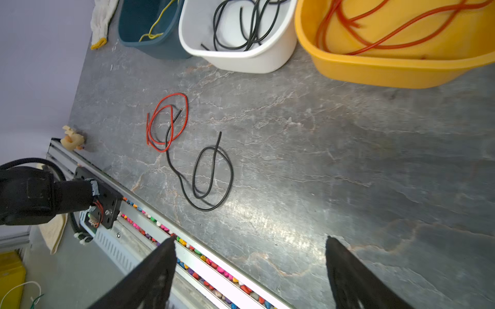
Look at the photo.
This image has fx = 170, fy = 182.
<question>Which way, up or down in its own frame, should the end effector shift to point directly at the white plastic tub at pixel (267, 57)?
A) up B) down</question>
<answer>A) up</answer>
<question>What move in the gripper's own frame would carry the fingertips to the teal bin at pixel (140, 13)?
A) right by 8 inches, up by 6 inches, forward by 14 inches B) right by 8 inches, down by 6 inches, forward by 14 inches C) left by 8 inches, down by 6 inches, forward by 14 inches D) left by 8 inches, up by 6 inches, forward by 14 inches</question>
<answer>D) left by 8 inches, up by 6 inches, forward by 14 inches</answer>
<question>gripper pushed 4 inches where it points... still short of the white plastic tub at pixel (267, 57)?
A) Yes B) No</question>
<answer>A) Yes</answer>
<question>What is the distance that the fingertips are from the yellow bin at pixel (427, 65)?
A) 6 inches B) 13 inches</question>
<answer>A) 6 inches</answer>
